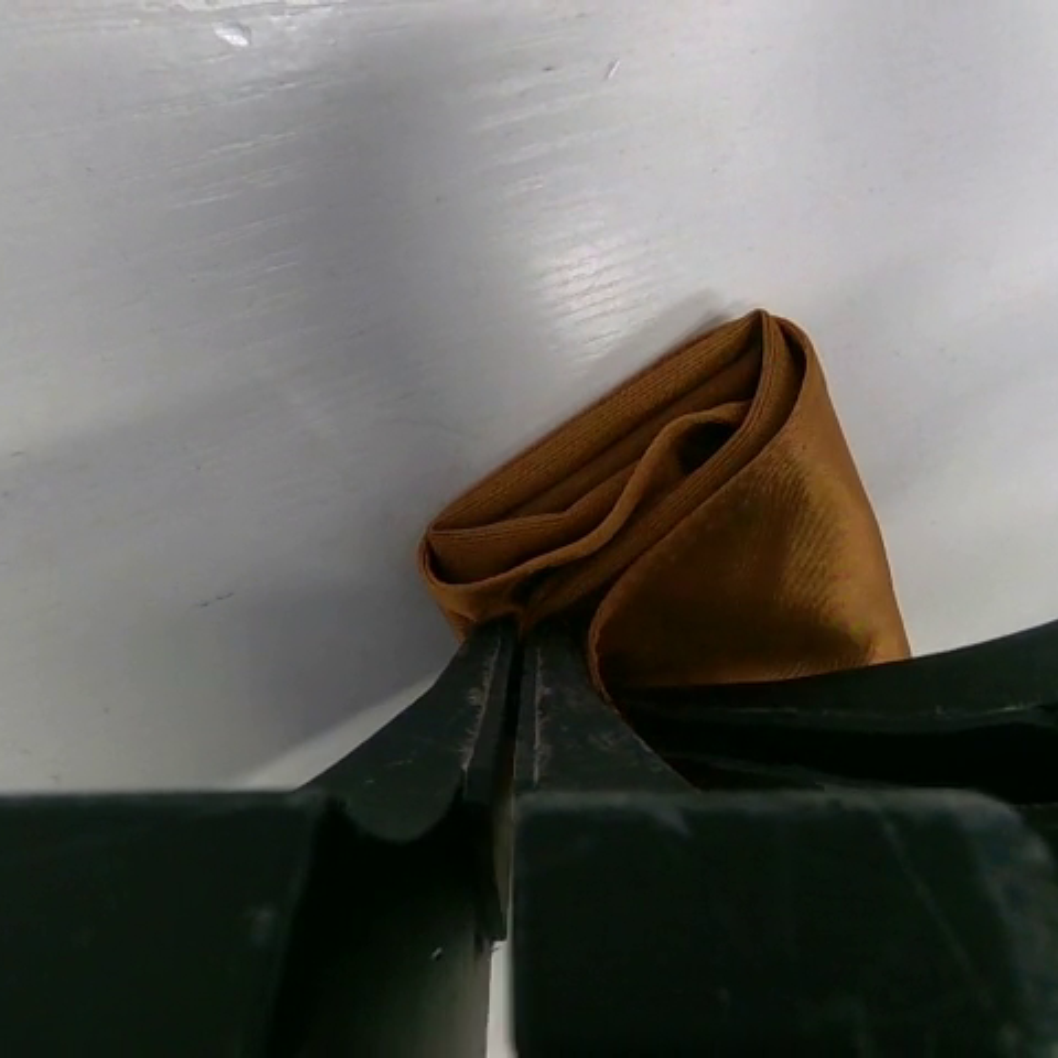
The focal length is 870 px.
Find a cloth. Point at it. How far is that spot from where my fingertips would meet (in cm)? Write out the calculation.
Where the fingertips would meet: pixel (523, 635), depth ~ 14.9 cm
Cloth: pixel (695, 519), depth ~ 14.1 cm
Forward = object depth - fingertip depth = 14.1 - 14.9 = -0.8 cm
Right of the fingertips ~ 2.8 cm
Down from the fingertips ~ -2.0 cm
Straight-line distance = sqrt(forward**2 + right**2 + down**2) = sqrt((-0.8)**2 + 2.8**2 + (-2.0)**2) = 3.5 cm
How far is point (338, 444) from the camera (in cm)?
12.4
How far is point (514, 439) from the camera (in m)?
0.14
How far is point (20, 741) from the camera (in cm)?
11.8
